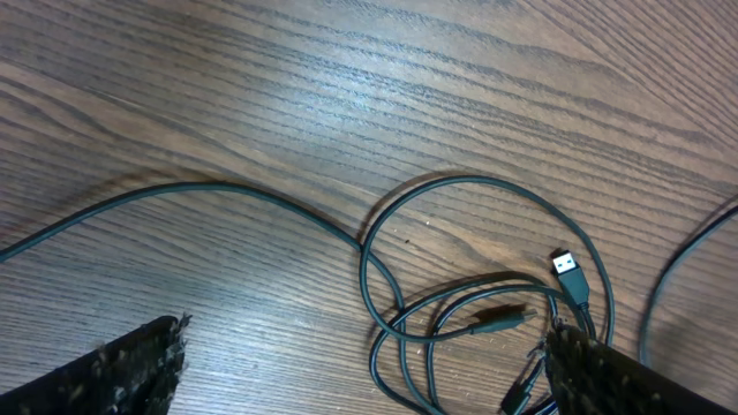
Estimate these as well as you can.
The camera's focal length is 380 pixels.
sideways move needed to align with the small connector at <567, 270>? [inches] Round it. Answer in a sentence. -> The horizontal offset in the image from the tool tip to the small connector at <567, 270> is 5 inches right.
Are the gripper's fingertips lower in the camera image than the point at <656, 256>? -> Yes.
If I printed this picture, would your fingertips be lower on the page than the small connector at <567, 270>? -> Yes.
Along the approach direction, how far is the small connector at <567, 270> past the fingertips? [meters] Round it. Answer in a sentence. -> In the pointing direction, the distance still to close between the jaws and the small connector at <567, 270> is 0.13 meters.
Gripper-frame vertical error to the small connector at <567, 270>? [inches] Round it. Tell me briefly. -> It's 3 inches down.
